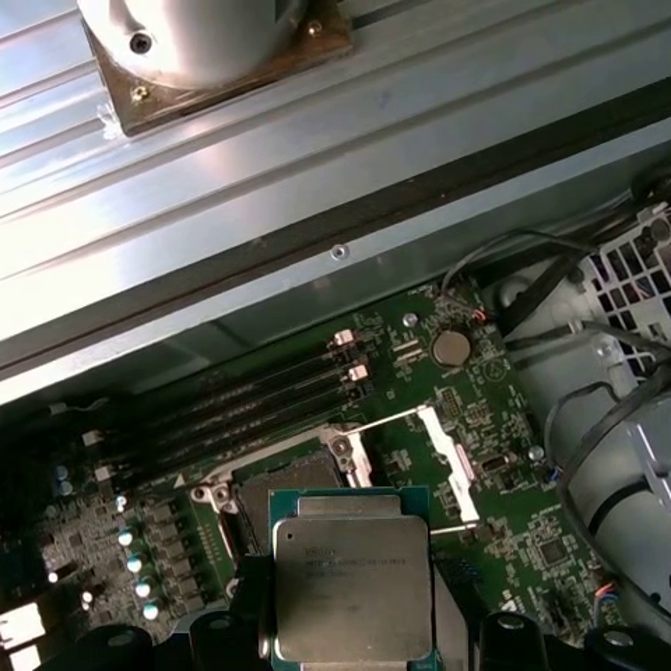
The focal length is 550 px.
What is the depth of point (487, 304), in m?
0.329
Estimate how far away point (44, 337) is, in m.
0.178
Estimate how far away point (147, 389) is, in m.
0.312
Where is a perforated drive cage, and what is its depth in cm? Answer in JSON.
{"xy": [642, 283], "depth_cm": 27.3}
